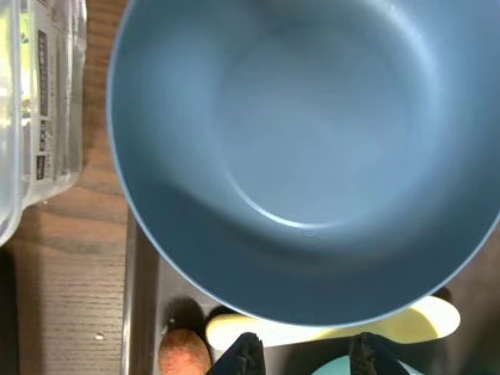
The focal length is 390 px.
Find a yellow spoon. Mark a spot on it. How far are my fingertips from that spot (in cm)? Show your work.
Where the fingertips would meet: at (299, 353), depth ≈ 9.5 cm
Yellow spoon: at (426, 321), depth ≈ 25.1 cm
Ahead = object depth − fingertip depth = 25.1 − 9.5 = 15.6 cm
Right of the fingertips ≈ 8.1 cm
Down from the fingertips ≈ 3.5 cm
Distance = √(ahead² + right² + down²) = √(15.6² + 8.1² + 3.5²) = 17.9 cm
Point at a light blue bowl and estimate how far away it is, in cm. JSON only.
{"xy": [318, 117], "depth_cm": 22.4}
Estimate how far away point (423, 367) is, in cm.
26.8
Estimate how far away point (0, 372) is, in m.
0.19
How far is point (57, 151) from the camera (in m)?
0.16
